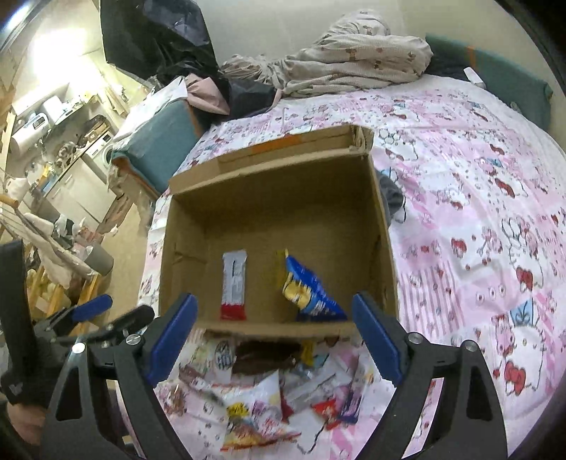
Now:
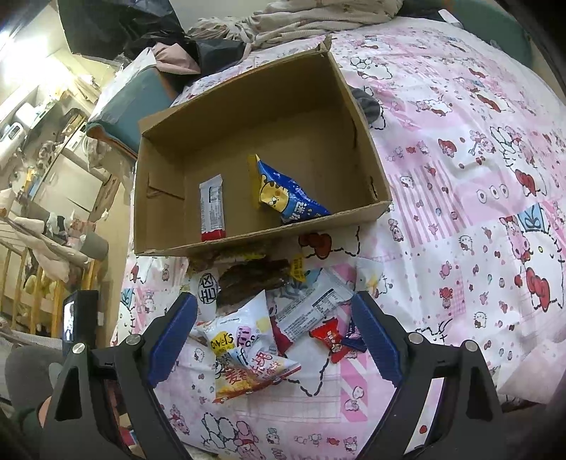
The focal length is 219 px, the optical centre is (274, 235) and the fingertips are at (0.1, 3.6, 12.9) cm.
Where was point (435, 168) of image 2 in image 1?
[444, 269]
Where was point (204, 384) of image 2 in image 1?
[210, 432]
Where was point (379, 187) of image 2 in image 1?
[390, 296]
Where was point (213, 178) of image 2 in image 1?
[237, 252]
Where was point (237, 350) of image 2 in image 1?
[251, 418]
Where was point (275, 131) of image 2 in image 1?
[302, 216]
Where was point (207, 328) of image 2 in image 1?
[224, 394]
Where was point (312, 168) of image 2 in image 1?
[333, 269]
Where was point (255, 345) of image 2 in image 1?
[265, 414]
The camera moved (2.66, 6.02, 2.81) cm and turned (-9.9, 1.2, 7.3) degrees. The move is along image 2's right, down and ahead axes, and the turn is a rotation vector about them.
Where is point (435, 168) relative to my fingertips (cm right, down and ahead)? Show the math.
Same point in image 1: (444, 269)
Lens distortion: too large to triangulate
Estimated depth ~ 20.8 cm
Right of the camera ~ 20.3 cm
Down from the camera ~ -8.4 cm
From the fingertips = (right, down, depth) - fingertips = (20.3, -8.4, 20.8) - (0.1, 3.6, 12.9) = (20.2, -12.0, 7.9) cm
Between the fingers? no
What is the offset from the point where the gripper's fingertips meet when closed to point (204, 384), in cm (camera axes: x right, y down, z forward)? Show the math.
Same point in image 1: (210, 432)
Lens distortion: too large to triangulate
Estimated depth ~ 21.2 cm
Right of the camera ~ -8.5 cm
Down from the camera ~ 18.2 cm
From the fingertips = (right, down, depth) - fingertips = (-8.5, 18.2, 21.2) - (0.1, 3.6, 12.9) = (-8.6, 14.6, 8.3) cm
Between the fingers? no
